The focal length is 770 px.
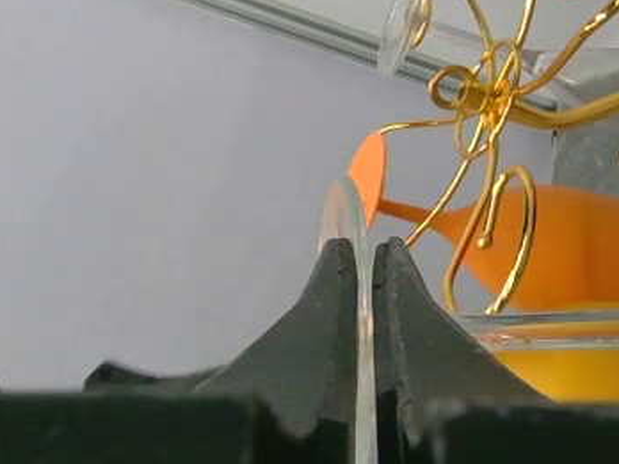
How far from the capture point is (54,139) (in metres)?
0.89

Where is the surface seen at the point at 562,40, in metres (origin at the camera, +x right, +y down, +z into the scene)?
(0.311, -0.235, 0.903)

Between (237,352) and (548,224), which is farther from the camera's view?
(237,352)

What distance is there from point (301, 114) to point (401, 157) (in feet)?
0.47

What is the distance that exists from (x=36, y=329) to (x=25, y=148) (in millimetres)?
202

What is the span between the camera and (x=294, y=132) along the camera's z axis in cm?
96.8

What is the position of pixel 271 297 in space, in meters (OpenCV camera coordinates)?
(-0.042, 0.075, 0.914)

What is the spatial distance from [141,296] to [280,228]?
0.18m

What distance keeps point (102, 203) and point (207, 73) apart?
0.675 feet

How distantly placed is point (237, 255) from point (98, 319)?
0.17 metres

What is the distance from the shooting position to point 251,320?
90.2 cm

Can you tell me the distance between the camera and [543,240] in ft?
1.34

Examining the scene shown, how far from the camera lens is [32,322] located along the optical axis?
33.24 inches

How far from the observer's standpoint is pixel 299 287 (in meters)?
0.93

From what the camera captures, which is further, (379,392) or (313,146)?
(313,146)

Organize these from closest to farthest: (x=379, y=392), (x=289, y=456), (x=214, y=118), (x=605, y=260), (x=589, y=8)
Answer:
(x=289, y=456), (x=379, y=392), (x=605, y=260), (x=589, y=8), (x=214, y=118)

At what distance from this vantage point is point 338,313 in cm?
10.4

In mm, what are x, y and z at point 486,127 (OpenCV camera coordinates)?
(80, -47, 337)

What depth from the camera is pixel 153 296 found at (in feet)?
2.89

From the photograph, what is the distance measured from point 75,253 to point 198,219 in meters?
0.14

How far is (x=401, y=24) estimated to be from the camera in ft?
1.41

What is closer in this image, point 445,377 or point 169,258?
point 445,377

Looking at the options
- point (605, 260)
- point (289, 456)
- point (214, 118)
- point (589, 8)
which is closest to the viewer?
point (289, 456)
